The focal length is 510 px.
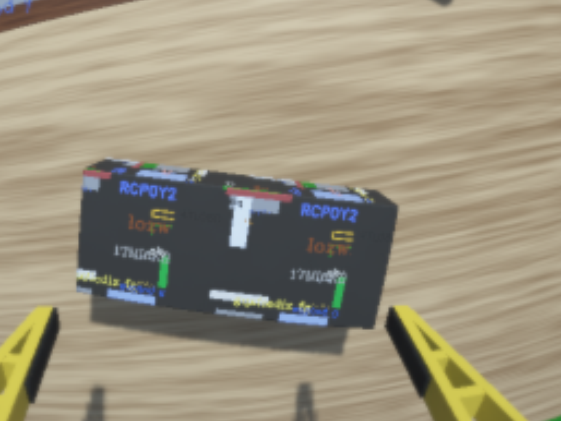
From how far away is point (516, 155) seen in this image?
232 millimetres

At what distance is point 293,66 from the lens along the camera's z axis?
0.216 metres

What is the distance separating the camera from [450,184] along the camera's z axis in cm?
23.2

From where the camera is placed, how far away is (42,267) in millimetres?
228

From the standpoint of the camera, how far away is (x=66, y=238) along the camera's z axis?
0.226 metres

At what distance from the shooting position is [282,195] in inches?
7.50

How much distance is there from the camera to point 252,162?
8.82 inches

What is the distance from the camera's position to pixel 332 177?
0.228 m
